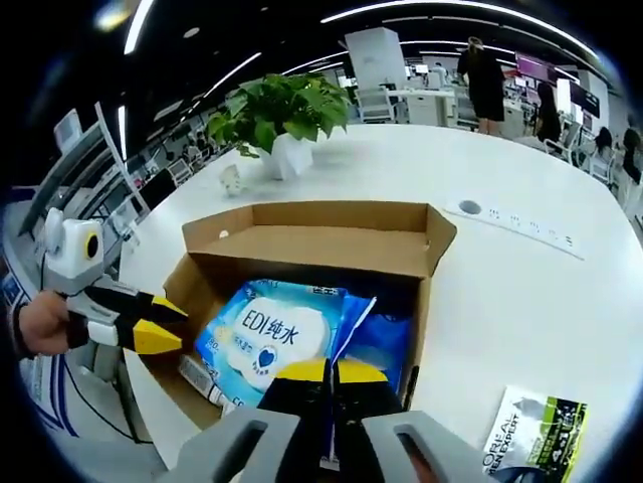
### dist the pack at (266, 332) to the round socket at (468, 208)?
About 349 millimetres

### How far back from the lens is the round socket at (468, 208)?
About 301 millimetres

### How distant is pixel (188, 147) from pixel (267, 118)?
About 5592 millimetres

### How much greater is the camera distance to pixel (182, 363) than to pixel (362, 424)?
About 142 millimetres

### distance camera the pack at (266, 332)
About 156 millimetres

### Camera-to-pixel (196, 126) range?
About 4067 millimetres

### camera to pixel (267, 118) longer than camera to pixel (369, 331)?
Yes

